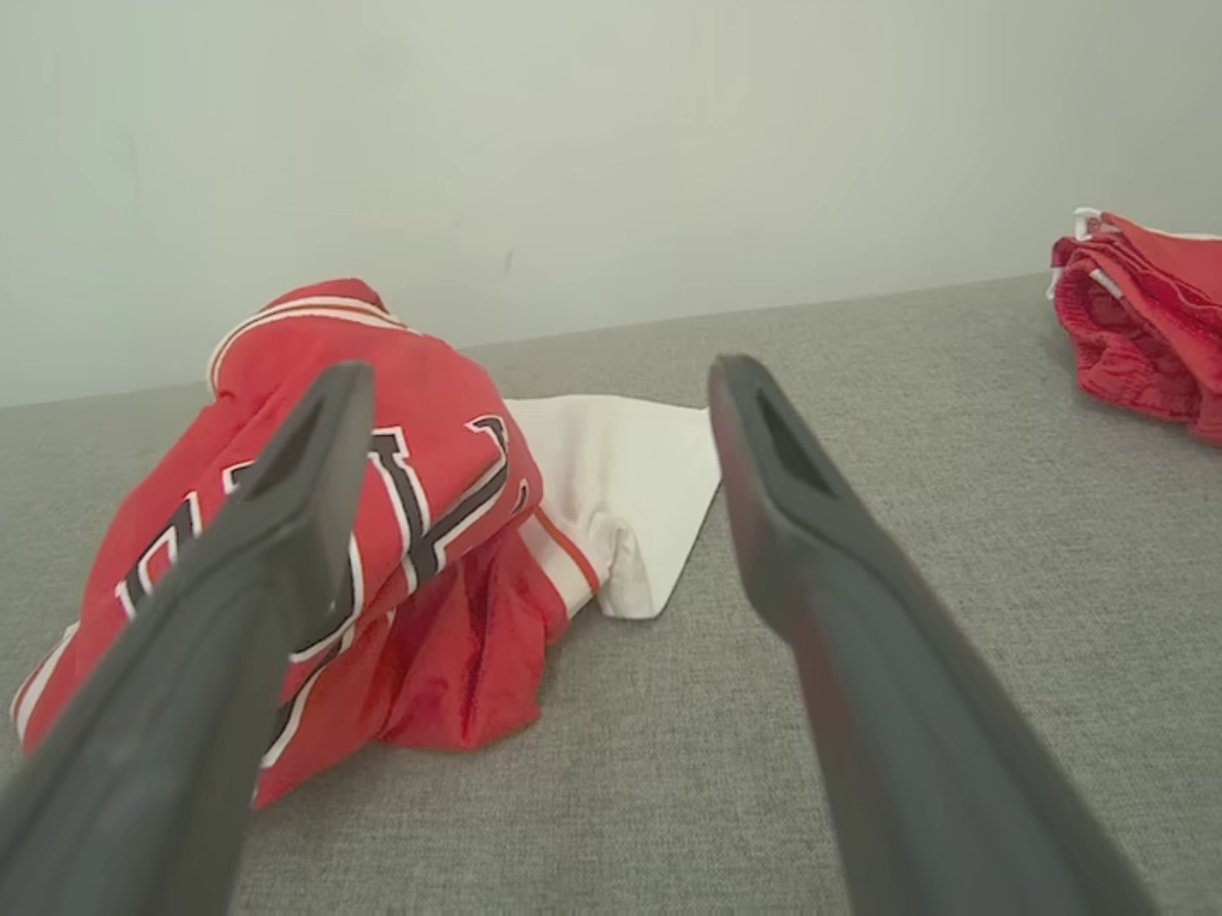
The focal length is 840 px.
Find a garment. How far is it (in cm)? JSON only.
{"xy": [581, 488], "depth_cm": 33.5}
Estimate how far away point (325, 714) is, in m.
0.208
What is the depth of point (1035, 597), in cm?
25.1
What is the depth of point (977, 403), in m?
0.348
